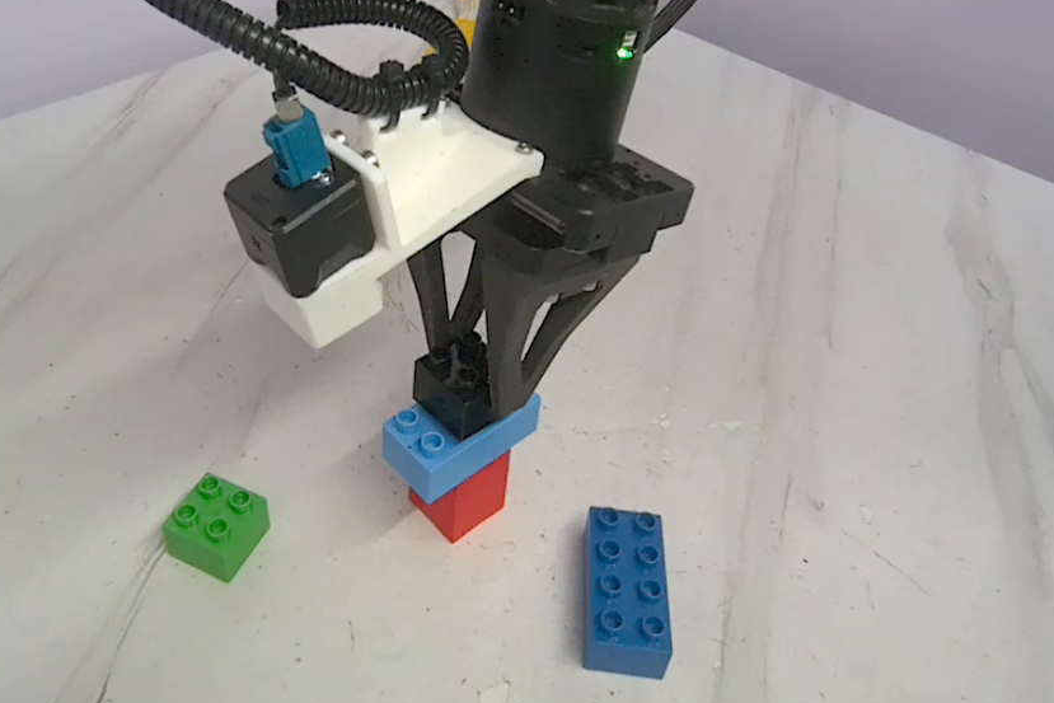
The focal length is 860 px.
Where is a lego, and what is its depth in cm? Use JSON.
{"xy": [629, 645], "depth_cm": 34.1}
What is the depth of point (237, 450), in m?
0.418
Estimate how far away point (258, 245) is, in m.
0.248
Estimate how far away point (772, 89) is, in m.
0.753
